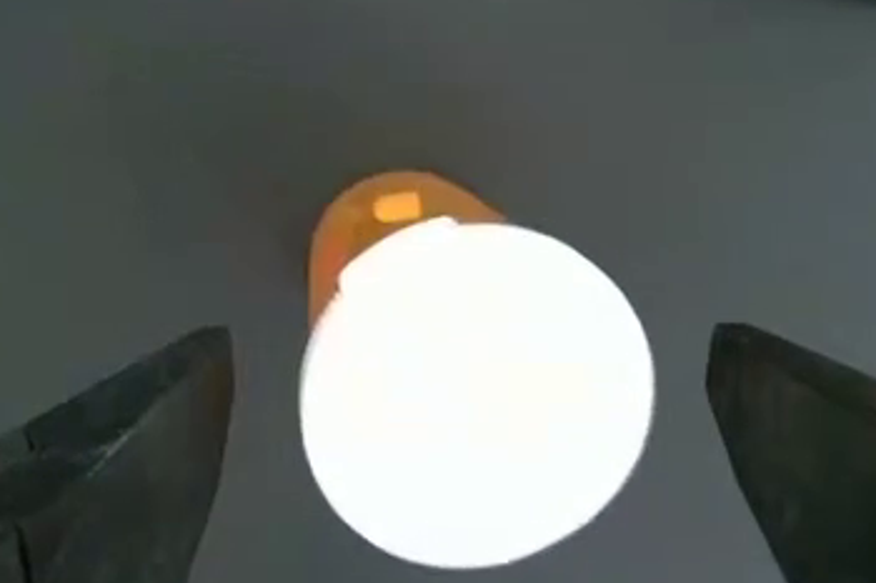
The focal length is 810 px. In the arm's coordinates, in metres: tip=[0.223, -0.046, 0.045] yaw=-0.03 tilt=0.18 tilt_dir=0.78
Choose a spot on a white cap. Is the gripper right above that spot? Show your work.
White cap: pixel (479, 364)
Spot straight below the gripper: (469, 354)
Error right in the image ≈ -0.001 m
Error up in the image ≈ 0.004 m
Image right, in the arm's axes = (cos(yaw), sin(yaw)) = (cos(-0.03), sin(-0.03)) = (1.000, -0.030)
Image up, in the arm's axes = (-sin(yaw), cos(yaw)) = (0.030, 1.000)
Move = error right × image right + error up × image up = -0.001 × (1.000, -0.030) + 0.004 × (0.030, 1.000) = (-0.001, 0.004) m
New position = tip + move = (0.223, -0.046) + (-0.001, 0.004) = (0.222, -0.042) m
Length of the move = √((-0.001)² + 0.004²) = 0.004 m
Lined up (within 0.02 m)? 0.004 < 0.02, so yes
